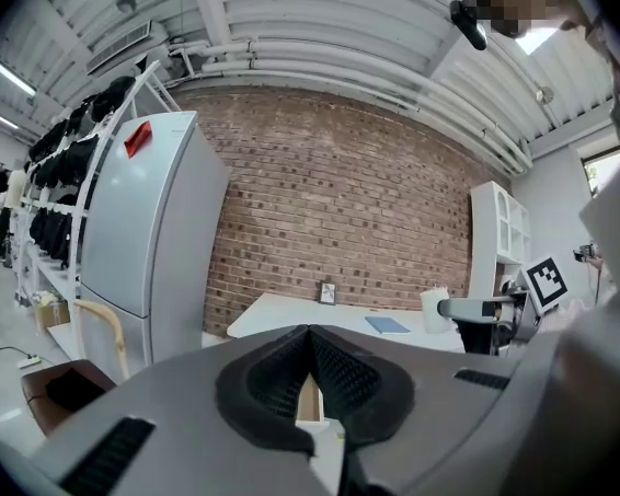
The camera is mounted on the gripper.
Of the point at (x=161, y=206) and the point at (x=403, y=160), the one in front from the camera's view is the point at (x=161, y=206).
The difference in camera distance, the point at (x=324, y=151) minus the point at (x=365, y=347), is 1080 millimetres.
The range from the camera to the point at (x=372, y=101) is 1222 millimetres.
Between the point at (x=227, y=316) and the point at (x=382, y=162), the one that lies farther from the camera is the point at (x=382, y=162).
